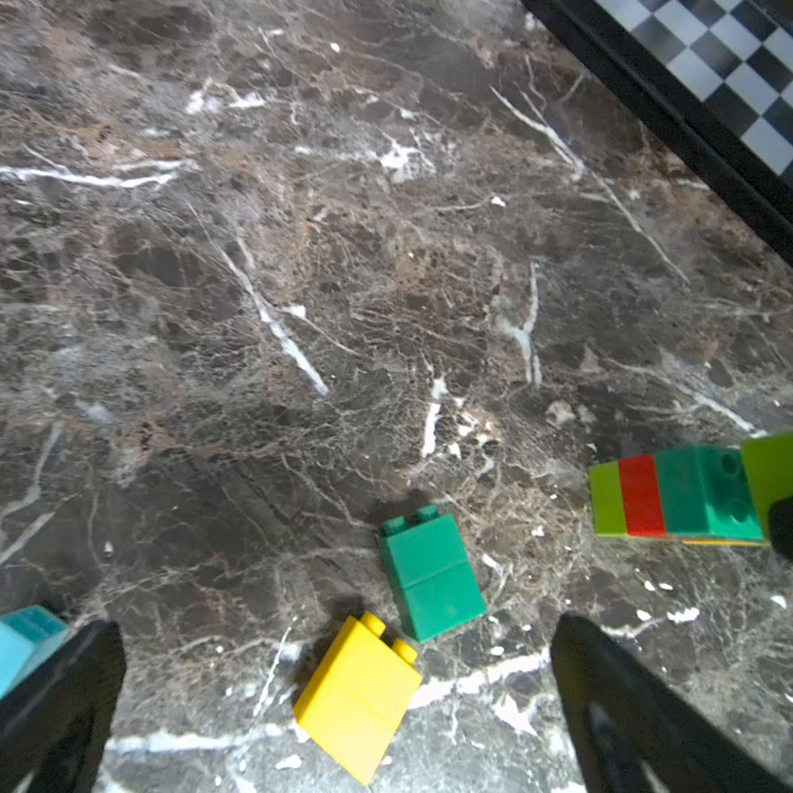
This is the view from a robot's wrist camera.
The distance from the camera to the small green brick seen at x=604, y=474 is 8.4 inches.
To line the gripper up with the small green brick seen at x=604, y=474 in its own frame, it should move 5.2 inches to the right and 1.7 inches down.
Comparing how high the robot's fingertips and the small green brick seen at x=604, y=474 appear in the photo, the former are lower.
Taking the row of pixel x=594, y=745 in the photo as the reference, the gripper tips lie above it.
